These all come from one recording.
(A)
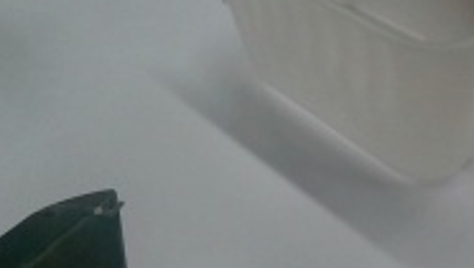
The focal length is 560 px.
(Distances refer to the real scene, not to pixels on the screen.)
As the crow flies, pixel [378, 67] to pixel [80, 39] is 224mm.
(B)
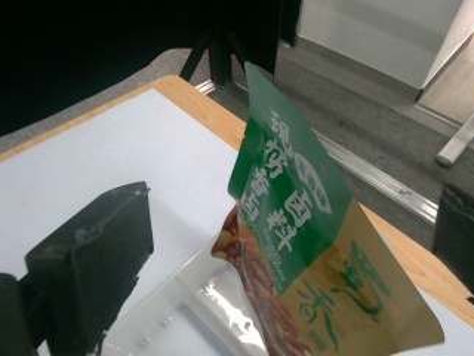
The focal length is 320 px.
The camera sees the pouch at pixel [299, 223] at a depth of 195mm.
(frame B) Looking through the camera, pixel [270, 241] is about 224mm away.
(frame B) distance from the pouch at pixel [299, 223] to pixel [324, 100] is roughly 1462mm
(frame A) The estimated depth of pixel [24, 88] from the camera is 345mm.
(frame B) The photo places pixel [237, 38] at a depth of 1459mm.
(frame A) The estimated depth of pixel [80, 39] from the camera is 365mm.
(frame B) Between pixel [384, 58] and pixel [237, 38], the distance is 726mm.
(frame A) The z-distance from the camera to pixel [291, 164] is 267mm.
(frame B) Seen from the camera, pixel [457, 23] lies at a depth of 1286mm.
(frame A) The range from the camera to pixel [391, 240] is 228mm.
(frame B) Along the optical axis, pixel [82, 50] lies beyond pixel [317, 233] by 985mm.
